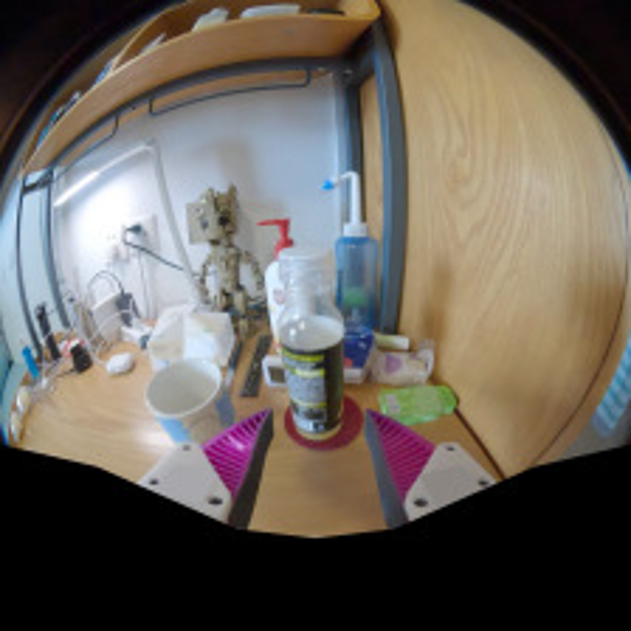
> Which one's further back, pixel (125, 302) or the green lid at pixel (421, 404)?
The more distant is pixel (125, 302).
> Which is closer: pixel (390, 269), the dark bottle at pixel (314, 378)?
The closer one is the dark bottle at pixel (314, 378).
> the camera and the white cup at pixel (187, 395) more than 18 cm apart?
yes
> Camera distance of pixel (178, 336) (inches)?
13.1 in.
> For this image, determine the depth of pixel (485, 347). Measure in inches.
8.0 in.
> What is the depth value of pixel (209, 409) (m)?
That's 0.184 m.
